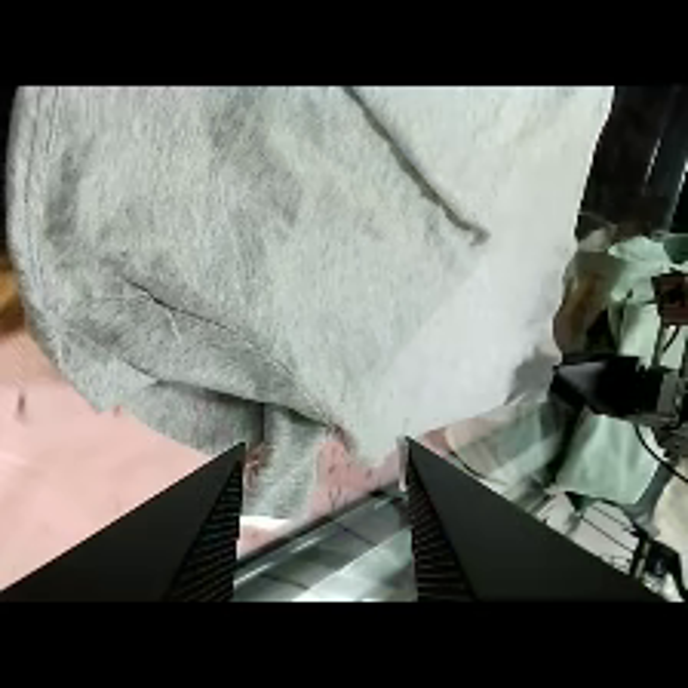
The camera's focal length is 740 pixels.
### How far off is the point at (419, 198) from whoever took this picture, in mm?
415mm

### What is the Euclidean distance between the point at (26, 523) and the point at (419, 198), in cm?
26.4cm

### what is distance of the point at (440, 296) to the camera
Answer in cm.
47.9cm

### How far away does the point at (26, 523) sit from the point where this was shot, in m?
0.276m

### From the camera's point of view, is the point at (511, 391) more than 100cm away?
no

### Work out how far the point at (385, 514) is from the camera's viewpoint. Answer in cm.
56.3cm

